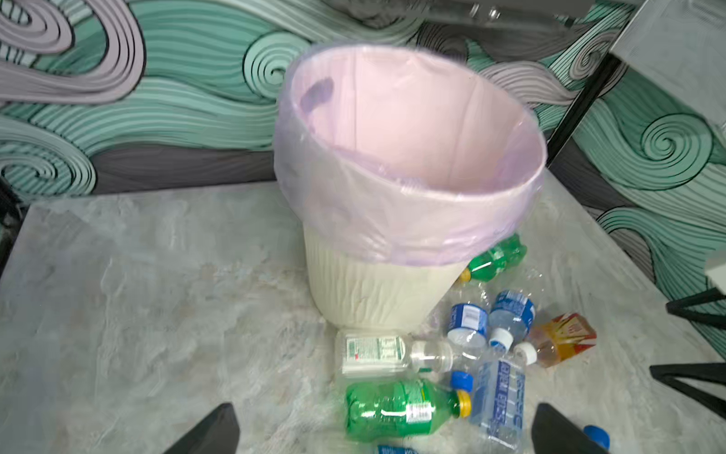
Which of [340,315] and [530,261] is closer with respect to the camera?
[340,315]

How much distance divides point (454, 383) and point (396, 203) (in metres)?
0.294

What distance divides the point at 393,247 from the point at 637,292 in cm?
64.7

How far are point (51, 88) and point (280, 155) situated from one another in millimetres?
404

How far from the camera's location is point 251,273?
506 millimetres

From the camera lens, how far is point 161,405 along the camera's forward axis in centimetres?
37.7

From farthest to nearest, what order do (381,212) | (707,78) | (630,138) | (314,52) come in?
1. (630,138)
2. (707,78)
3. (314,52)
4. (381,212)

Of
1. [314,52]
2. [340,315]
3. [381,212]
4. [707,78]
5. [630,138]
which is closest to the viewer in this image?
[381,212]

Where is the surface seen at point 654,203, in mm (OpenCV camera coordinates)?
(677, -51, 663)

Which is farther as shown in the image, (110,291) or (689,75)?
(689,75)

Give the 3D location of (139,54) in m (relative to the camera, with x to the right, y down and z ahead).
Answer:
(-0.315, -0.227, 0.471)

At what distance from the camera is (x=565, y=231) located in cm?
68.6

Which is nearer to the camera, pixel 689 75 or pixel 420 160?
pixel 420 160

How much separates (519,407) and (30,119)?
773mm

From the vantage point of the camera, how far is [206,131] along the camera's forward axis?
574 millimetres

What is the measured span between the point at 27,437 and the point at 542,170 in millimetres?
587

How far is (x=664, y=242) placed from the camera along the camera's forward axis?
65.1 centimetres

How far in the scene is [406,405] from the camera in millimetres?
352

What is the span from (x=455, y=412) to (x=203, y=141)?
1.916 feet

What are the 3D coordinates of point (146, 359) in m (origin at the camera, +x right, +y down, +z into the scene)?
(-0.275, 0.159, 0.407)

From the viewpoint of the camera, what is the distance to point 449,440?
0.388 meters

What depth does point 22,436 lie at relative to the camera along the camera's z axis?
0.346 meters

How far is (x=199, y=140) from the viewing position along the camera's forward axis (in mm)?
580
